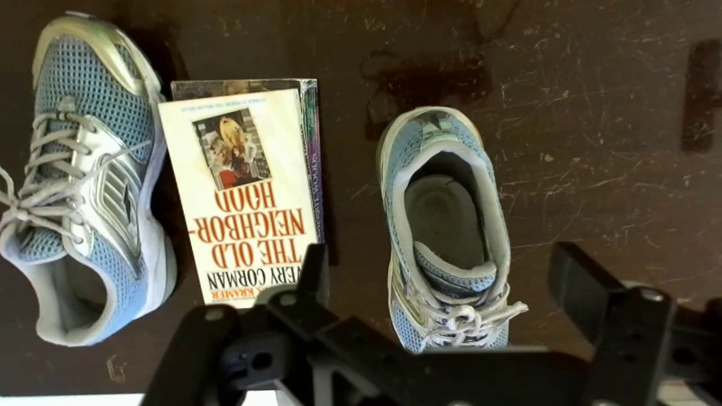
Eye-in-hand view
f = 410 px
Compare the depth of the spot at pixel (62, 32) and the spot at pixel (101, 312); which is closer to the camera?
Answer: the spot at pixel (62, 32)
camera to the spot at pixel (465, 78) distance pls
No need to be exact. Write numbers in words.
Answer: three hundred thirty-one millimetres
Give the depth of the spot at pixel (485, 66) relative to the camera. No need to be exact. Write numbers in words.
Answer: three hundred twenty-seven millimetres
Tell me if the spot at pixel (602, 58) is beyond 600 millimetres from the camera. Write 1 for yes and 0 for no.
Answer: 0
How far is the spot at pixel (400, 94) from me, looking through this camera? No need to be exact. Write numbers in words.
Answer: three hundred thirty-nine millimetres
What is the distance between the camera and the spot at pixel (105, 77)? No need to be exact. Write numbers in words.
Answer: three hundred sixteen millimetres
